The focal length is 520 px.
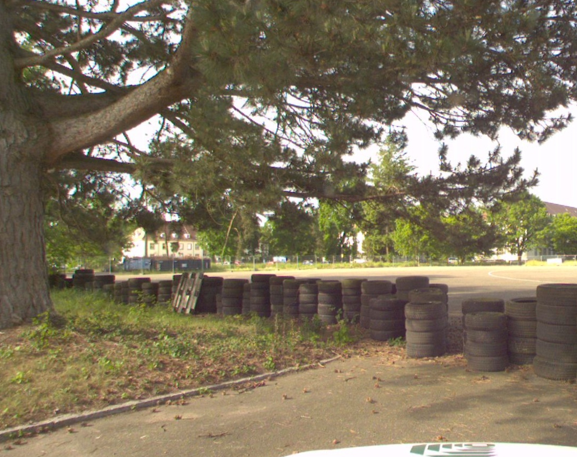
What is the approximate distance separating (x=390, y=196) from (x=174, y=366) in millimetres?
5303

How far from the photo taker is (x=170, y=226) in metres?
17.0

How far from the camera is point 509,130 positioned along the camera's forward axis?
24.8 feet

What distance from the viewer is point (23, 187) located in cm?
907

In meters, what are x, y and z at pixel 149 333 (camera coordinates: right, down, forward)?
(-2.12, 1.73, 9.72)

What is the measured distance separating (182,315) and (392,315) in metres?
6.44

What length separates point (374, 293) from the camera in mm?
10978

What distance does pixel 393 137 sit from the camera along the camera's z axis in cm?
1167

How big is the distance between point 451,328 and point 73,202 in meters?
10.5

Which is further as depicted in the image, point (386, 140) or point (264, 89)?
point (386, 140)

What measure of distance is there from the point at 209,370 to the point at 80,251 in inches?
431

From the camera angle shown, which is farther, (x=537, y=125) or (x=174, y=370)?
(x=537, y=125)

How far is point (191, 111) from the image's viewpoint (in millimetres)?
6075

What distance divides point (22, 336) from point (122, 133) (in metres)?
3.15

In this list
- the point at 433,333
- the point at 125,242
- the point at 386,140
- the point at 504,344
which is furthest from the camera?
the point at 125,242

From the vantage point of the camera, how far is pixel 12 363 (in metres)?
7.28

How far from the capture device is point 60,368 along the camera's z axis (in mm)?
7034

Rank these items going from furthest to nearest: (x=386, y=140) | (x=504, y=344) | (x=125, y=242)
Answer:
(x=125, y=242) → (x=386, y=140) → (x=504, y=344)

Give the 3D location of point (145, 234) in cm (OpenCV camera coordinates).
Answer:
(-388, 19, 1752)

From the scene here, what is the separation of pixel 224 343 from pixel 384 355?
2486 millimetres

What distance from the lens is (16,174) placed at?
29.7 ft

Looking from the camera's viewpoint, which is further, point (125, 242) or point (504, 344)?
point (125, 242)

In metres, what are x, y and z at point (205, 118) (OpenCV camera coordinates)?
(-0.68, -1.02, 5.37)
